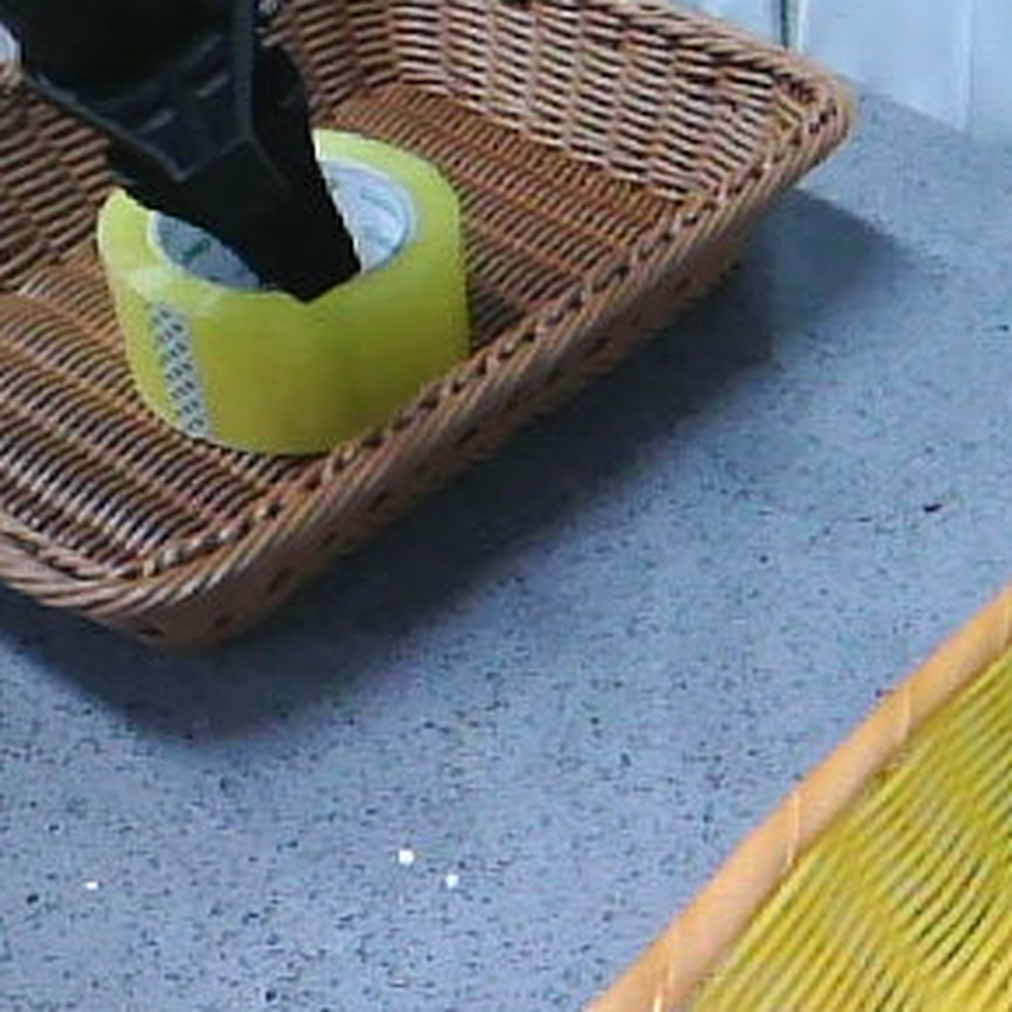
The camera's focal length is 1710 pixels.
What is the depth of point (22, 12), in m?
0.41
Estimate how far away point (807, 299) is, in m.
0.64
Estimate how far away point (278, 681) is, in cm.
49.6
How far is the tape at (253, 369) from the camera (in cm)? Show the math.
Actual span ≈ 10.6 cm
Edges: (127, 348), (463, 250)
Span in the image = √((463 - 127)² + (348 - 250)²) = 350 px
Depth = focal length × actual span / span in the image = 1710 × 10.6 / 350 = 51.8 cm
